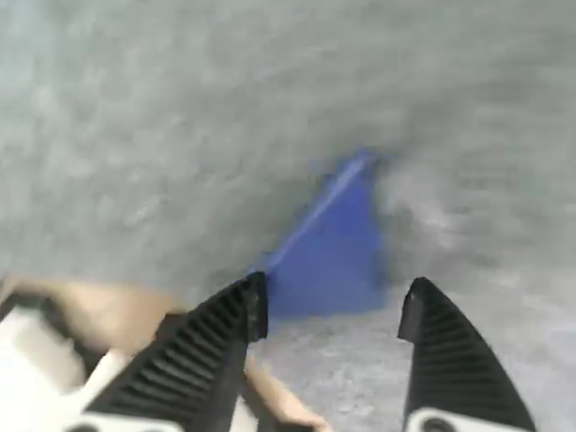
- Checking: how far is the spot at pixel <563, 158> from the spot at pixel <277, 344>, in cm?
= 9.9
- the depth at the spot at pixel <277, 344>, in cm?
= 14.6
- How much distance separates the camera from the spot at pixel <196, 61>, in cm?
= 10.2
